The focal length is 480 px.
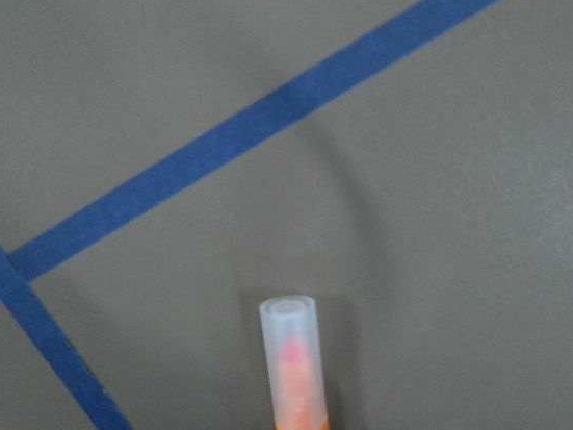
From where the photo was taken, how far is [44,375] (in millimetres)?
144

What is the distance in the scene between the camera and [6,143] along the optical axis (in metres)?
0.130

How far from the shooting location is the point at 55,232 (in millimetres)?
135

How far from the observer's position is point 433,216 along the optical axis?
13.6 centimetres

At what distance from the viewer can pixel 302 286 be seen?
0.457 feet

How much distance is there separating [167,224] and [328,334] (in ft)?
0.186

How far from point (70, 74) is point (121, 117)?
17 mm

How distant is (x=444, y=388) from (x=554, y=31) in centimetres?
10.4

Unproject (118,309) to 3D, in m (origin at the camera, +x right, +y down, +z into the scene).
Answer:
(-0.049, 0.028, 0.140)

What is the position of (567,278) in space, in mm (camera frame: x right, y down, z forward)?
(80, 18, 140)

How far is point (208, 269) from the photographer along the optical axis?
138 millimetres

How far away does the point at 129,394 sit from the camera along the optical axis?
0.145 metres

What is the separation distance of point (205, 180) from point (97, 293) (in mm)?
46

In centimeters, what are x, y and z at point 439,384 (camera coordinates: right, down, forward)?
(4.6, 5.1, 14.6)

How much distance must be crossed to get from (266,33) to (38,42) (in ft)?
0.196

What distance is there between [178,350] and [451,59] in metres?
0.112

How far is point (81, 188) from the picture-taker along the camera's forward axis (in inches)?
5.23

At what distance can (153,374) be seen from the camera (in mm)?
144

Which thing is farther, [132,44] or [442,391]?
[442,391]
